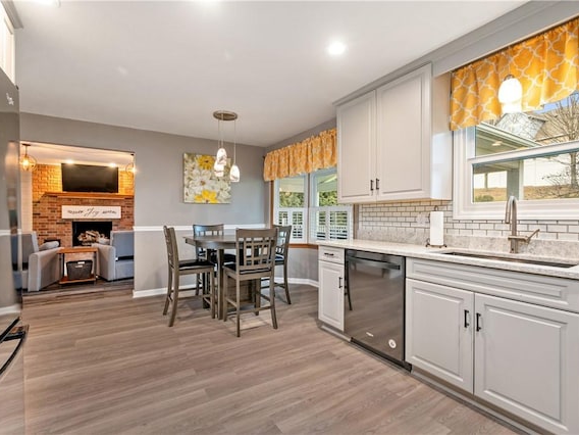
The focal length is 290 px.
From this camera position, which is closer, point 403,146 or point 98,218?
point 403,146

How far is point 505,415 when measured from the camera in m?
1.65

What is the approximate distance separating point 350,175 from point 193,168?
8.82 feet

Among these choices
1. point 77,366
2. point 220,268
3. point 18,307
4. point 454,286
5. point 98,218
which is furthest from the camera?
point 98,218

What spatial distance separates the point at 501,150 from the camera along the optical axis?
224cm

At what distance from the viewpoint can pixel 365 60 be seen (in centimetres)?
242

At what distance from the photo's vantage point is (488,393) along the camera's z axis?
1665 millimetres

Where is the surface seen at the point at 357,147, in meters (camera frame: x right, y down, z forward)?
(0.68, -0.71, 2.97)

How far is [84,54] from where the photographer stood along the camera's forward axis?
2280mm

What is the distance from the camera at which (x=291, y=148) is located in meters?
4.56

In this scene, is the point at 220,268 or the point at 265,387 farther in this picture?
the point at 220,268

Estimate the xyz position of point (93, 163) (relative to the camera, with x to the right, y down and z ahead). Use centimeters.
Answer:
(-484, -132, 706)

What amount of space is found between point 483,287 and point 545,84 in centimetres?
134

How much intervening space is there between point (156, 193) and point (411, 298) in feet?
12.4

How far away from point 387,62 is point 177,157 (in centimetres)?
332

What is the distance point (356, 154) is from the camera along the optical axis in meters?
2.99

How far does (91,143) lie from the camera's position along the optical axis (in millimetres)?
3901

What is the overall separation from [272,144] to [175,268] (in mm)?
2961

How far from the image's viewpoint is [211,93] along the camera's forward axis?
302 centimetres

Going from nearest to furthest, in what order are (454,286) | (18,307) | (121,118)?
(18,307)
(454,286)
(121,118)

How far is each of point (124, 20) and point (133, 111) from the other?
1.81 metres

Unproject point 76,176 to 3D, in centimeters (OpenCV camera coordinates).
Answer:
(-510, -99, 686)

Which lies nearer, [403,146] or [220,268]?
[403,146]
